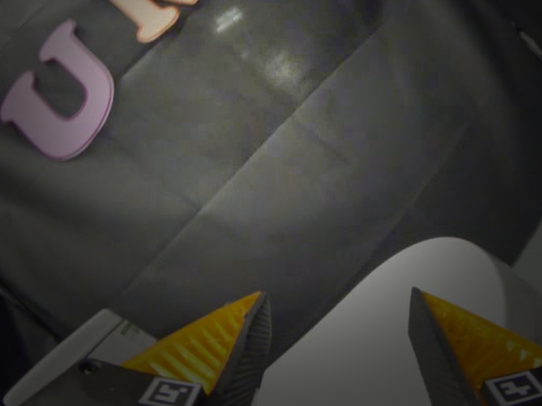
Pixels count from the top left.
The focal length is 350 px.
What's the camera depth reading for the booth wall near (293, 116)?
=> 73.4 cm
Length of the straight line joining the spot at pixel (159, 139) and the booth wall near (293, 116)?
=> 29.4 cm
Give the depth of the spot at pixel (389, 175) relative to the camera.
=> 74.1 cm
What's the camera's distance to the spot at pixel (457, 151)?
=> 74.7 cm
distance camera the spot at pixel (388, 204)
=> 73.8 cm
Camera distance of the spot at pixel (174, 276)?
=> 71.0 cm
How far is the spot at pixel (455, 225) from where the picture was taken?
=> 74.5 cm
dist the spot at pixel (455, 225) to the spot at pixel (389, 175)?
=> 22.0 cm
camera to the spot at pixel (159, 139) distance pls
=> 70.7 cm
